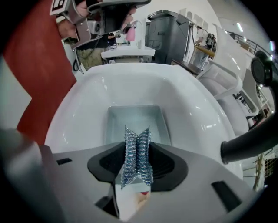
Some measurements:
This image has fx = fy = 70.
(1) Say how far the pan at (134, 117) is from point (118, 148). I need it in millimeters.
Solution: My estimate is 145 mm.
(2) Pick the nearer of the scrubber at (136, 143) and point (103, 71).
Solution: It's the scrubber at (136, 143).
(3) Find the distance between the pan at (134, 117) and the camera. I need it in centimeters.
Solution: I'd estimate 21.7 cm.
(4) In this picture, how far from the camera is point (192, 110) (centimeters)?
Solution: About 12.7 cm.
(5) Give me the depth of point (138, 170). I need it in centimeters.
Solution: Point (138, 170) sits about 7.3 cm away.
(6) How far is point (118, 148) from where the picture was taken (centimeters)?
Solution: I'd estimate 7.5 cm.
